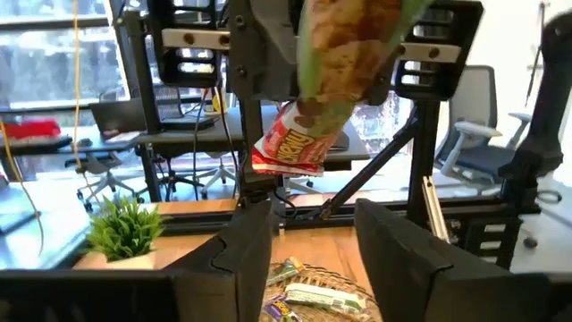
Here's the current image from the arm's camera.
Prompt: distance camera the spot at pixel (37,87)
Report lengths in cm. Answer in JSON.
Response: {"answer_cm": 317.1}

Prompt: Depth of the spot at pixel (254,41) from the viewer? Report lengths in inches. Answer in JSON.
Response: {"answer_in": 6.1}

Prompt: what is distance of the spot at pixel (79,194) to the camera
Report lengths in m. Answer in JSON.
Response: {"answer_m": 3.129}

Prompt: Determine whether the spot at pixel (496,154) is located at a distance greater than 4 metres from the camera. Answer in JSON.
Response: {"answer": false}

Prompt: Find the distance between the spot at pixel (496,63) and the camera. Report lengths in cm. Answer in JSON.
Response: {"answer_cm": 275.7}

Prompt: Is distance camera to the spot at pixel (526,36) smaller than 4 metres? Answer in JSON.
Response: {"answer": true}

